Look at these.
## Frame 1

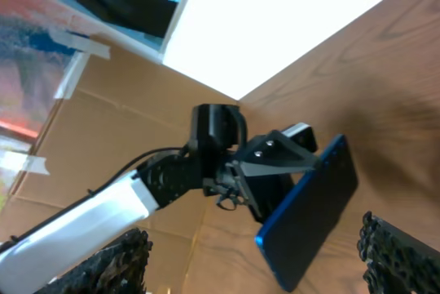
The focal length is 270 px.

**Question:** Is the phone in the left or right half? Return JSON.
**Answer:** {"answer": "right"}

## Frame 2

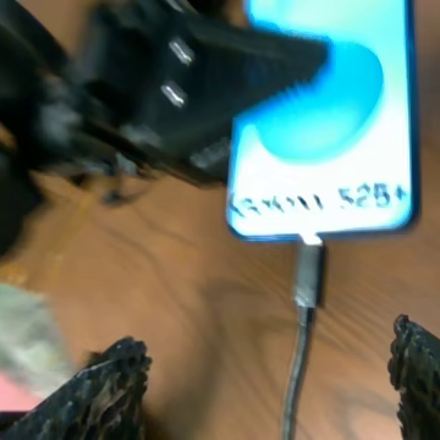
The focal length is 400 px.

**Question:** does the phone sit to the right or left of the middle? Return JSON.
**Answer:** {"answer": "right"}

